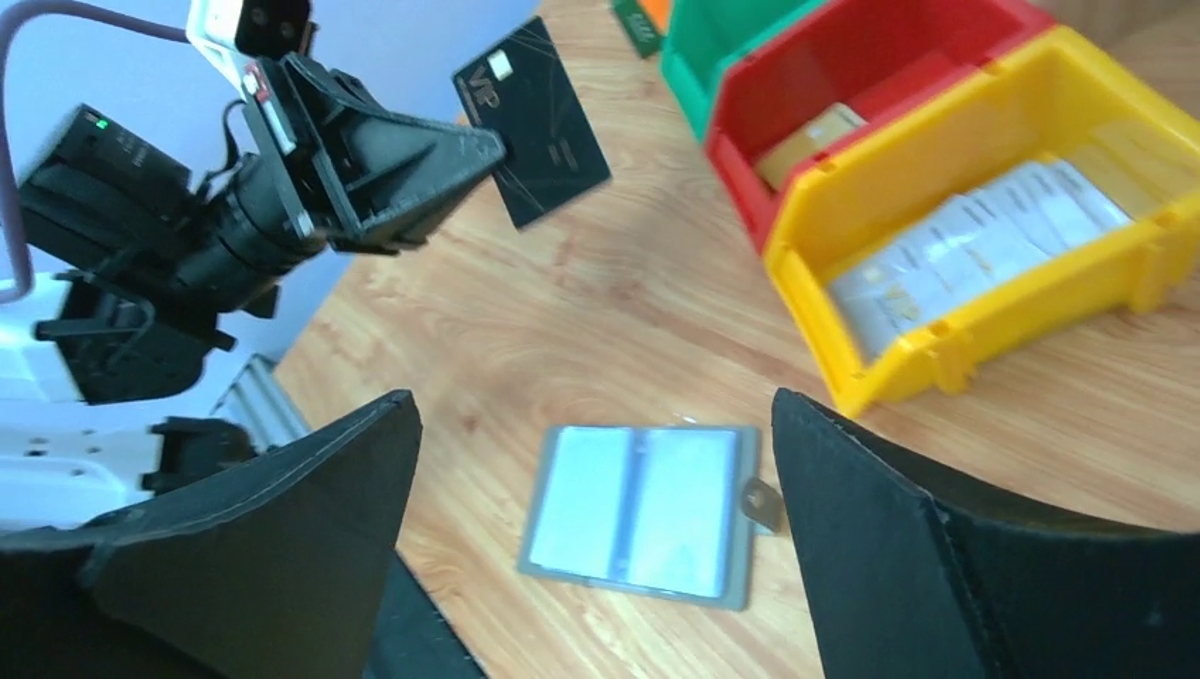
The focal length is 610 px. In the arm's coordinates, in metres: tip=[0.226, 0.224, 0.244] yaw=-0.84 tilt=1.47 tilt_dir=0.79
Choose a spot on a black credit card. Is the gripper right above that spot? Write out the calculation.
Black credit card: at (514, 88)
Spot straight below the gripper: (817, 578)
Error right in the picture: about -0.048 m
Error up in the picture: about 0.186 m
Picture right, in the arm's axes = (cos(yaw), sin(yaw)) = (cos(-0.84), sin(-0.84)) = (0.667, -0.745)
Picture up, in the arm's axes = (-sin(yaw), cos(yaw)) = (0.745, 0.667)
Move = error right * picture right + error up * picture up = -0.048 * (0.667, -0.745) + 0.186 * (0.745, 0.667) = (0.107, 0.160) m
New position = tip + move = (0.226, 0.224) + (0.107, 0.160) = (0.333, 0.384) m
Distance to move = sqrt(0.107^2 + 0.160^2) = 0.192 m
Lined up (within 0.02 m)? 0.192 >= 0.02, so no
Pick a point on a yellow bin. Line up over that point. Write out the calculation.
Yellow bin: at (1052, 105)
Spot straight below the gripper: (817, 578)
Error right in the picture: about 0.174 m
Error up in the picture: about 0.203 m
Picture right, in the arm's axes = (cos(yaw), sin(yaw)) = (cos(-0.84), sin(-0.84)) = (0.667, -0.745)
Picture up, in the arm's axes = (-sin(yaw), cos(yaw)) = (0.745, 0.667)
Move = error right * picture right + error up * picture up = 0.174 * (0.667, -0.745) + 0.203 * (0.745, 0.667) = (0.267, 0.006) m
New position = tip + move = (0.226, 0.224) + (0.267, 0.006) = (0.493, 0.230) m
Distance to move = sqrt(0.267^2 + 0.006^2) = 0.267 m
Lined up to begin with (within 0.02 m)? 0.267 >= 0.02, so no
